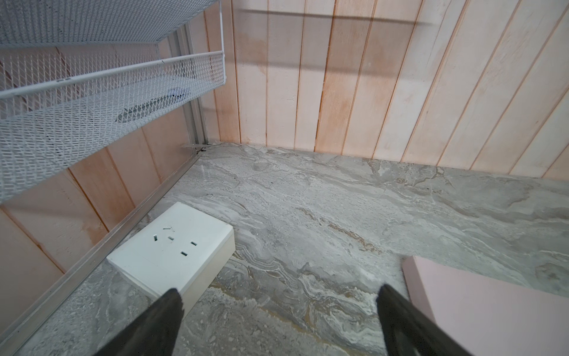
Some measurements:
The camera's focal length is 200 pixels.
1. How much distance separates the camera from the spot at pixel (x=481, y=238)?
about 0.274 meters
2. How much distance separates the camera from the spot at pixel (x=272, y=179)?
about 0.363 meters
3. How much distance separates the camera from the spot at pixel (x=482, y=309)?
about 0.185 meters
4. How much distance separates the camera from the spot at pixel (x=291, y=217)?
about 0.291 meters
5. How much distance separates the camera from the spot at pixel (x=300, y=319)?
about 0.190 meters
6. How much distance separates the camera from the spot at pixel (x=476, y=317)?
about 0.179 meters
